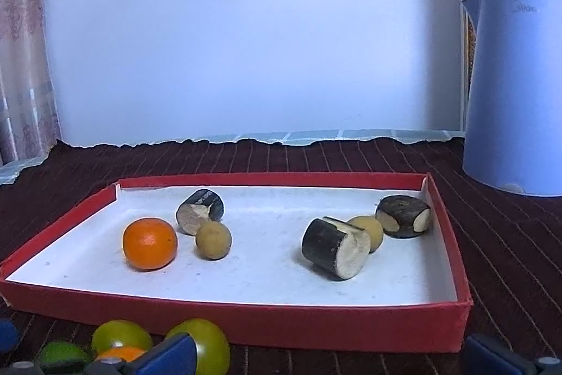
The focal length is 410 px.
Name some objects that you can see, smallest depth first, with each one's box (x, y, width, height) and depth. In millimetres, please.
green fruit: [91, 320, 62, 37], 182 mm
black vegetable piece: [301, 217, 69, 63], 250 mm
orange fruit: [122, 217, 55, 54], 277 mm
small brown potato: [349, 215, 35, 38], 287 mm
small brown potato: [195, 220, 37, 40], 289 mm
black vegetable piece: [376, 195, 56, 43], 306 mm
black vegetable piece: [176, 189, 48, 47], 326 mm

